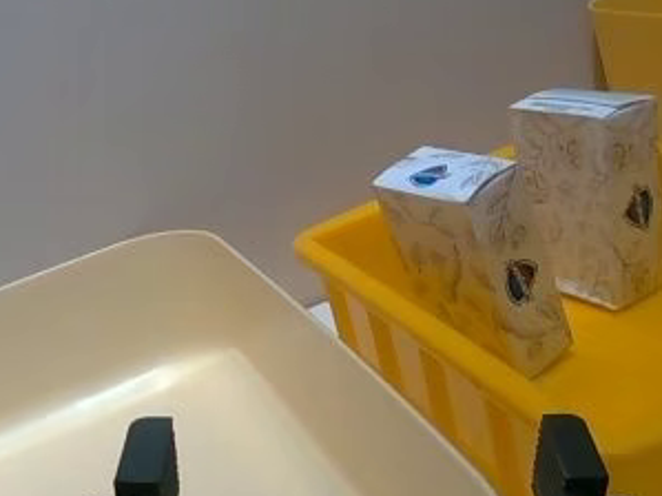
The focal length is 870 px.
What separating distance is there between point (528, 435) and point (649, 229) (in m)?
0.181

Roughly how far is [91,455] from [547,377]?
22.5 cm

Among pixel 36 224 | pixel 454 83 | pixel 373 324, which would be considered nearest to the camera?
pixel 373 324

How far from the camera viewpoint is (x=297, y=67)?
48.6cm

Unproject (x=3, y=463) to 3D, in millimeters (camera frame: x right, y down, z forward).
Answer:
(-169, 112, 444)

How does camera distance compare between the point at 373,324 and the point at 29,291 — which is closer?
the point at 373,324

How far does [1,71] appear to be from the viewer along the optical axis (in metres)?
0.428

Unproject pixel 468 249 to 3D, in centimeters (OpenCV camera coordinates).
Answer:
(5.6, 0.1, 35.7)

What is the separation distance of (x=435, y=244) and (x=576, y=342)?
3.67 inches

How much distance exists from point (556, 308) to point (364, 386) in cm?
13.3

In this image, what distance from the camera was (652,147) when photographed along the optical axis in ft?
1.325

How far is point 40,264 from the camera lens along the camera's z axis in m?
0.461

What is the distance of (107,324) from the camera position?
1.538 feet

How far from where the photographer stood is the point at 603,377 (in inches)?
15.13

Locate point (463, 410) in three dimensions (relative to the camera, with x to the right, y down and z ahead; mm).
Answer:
(50, 61, 326)

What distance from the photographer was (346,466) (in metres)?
0.346

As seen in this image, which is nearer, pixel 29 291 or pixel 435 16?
pixel 29 291

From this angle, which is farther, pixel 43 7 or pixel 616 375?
pixel 43 7

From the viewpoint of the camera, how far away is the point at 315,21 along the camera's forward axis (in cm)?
48.3

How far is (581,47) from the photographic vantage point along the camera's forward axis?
0.558 m

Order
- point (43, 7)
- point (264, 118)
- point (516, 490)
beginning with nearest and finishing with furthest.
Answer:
point (516, 490)
point (43, 7)
point (264, 118)

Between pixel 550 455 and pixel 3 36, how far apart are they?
1.161ft

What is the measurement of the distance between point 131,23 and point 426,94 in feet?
0.581
